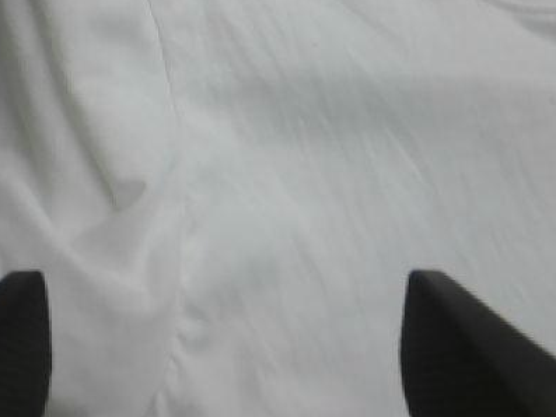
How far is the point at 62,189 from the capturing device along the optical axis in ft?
0.682

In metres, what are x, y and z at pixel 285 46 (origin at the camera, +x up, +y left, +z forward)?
(0.059, -0.003, 0.249)

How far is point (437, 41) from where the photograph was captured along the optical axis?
0.269m

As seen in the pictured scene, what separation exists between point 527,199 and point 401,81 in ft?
0.209

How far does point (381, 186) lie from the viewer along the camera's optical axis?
254mm

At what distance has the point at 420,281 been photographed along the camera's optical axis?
4.50 inches

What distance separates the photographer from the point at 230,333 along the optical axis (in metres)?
0.226

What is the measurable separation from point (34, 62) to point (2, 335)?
0.441 feet

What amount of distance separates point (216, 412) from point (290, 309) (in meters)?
0.040

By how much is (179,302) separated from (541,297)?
0.132 meters

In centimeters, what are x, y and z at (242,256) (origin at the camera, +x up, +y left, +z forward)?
(-1.6, 1.2, 23.3)

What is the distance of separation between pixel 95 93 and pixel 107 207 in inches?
1.40

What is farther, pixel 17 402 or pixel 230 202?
pixel 230 202

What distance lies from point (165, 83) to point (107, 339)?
8.4 centimetres

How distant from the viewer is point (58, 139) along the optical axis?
0.209 metres

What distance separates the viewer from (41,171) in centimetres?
20.9

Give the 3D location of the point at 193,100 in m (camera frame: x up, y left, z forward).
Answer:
(0.037, 0.029, 0.235)

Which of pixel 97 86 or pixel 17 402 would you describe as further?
pixel 97 86

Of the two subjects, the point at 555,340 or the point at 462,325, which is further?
the point at 555,340

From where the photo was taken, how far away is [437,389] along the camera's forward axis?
0.108 meters

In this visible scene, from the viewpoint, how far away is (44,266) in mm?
199
